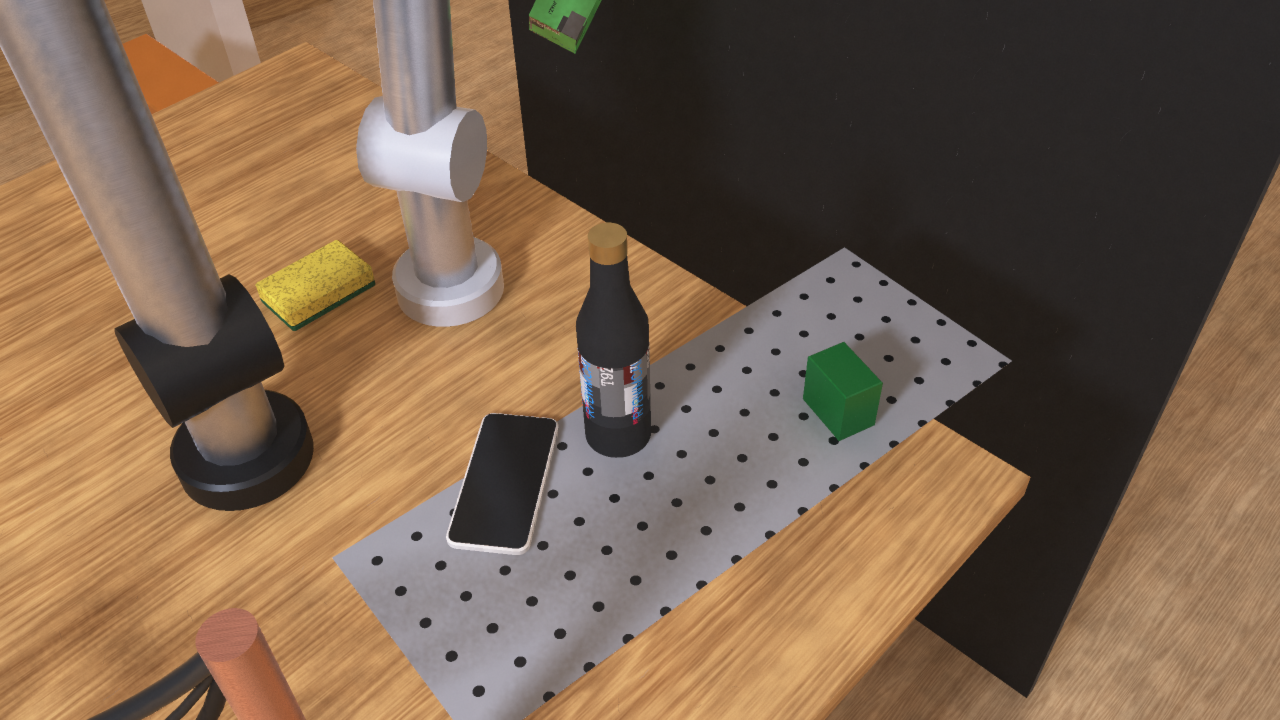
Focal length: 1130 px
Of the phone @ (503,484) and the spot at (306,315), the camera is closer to the phone @ (503,484).
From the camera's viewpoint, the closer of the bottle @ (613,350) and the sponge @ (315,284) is the bottle.
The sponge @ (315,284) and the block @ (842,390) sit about 0.536 m from each other.
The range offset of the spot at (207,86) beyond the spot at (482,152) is 1.155 m.
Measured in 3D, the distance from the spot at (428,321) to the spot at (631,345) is 0.292 m.
